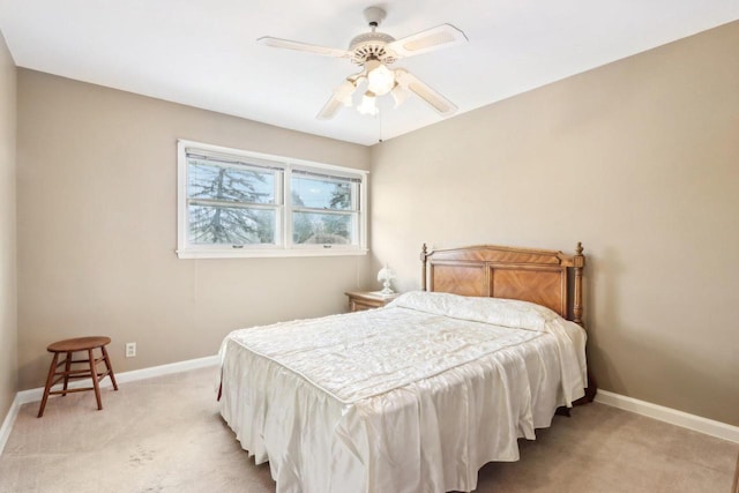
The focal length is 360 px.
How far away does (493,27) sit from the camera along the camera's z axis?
2.26 m

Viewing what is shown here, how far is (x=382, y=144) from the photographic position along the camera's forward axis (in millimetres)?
4797

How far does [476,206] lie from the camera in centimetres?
366

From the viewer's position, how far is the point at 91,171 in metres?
3.06

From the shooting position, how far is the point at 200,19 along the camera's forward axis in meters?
2.19

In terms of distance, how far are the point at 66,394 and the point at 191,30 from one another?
9.38ft

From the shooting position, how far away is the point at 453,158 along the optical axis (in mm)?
3883

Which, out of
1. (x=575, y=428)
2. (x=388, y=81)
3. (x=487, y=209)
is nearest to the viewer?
(x=388, y=81)

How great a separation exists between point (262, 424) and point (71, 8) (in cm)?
261

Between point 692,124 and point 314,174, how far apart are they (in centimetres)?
353

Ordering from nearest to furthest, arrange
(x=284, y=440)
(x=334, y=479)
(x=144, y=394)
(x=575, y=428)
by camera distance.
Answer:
(x=334, y=479) < (x=284, y=440) < (x=575, y=428) < (x=144, y=394)

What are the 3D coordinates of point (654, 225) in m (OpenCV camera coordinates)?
(2.01, -0.15, 2.55)

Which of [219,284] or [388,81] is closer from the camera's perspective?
[388,81]

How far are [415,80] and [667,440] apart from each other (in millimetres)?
2725

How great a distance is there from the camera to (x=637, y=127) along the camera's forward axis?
2.62 meters

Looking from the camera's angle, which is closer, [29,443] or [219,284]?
[29,443]

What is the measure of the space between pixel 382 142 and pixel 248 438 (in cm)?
379

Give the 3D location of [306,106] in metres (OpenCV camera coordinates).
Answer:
(-0.62, -1.37, 3.54)

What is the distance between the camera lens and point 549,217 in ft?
10.2

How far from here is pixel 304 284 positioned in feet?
14.3

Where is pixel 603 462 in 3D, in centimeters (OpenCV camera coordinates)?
(131, 121, 203)

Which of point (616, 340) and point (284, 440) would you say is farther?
point (616, 340)

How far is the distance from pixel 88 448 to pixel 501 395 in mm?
2424
